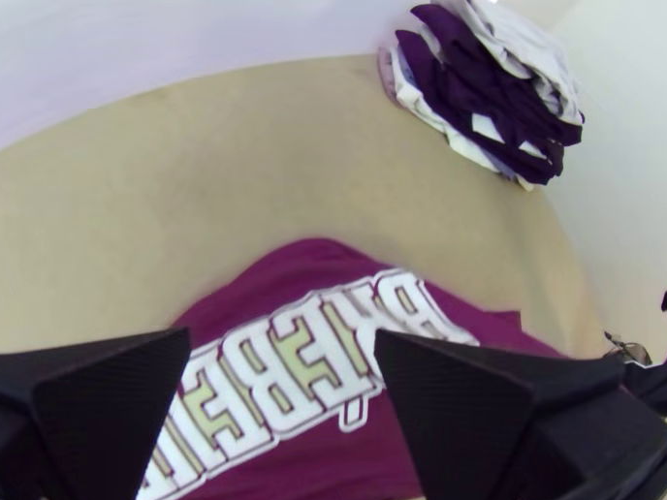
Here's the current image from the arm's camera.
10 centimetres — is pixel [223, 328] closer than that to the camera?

no

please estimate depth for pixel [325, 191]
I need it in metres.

0.344 metres

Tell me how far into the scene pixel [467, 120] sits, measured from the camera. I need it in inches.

17.4 inches

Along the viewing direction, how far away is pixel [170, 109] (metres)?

0.300 metres

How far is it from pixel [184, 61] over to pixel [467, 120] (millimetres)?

413 millimetres

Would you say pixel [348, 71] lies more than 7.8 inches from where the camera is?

yes

